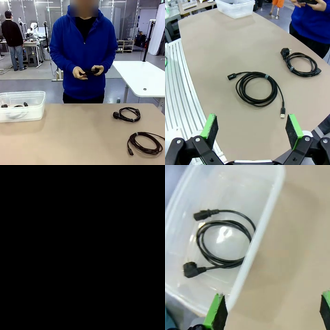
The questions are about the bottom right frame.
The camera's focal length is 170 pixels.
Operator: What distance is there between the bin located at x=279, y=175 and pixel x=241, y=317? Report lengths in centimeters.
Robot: 32.6 centimeters
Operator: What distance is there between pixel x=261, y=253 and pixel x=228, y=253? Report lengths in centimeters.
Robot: 7.9 centimeters
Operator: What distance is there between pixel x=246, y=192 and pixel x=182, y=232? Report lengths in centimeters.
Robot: 18.4 centimeters
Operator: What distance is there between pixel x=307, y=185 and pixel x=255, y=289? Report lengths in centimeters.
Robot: 28.1 centimeters
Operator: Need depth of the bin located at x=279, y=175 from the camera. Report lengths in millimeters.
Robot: 284 millimeters
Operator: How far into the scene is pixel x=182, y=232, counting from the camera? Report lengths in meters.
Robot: 0.394 meters
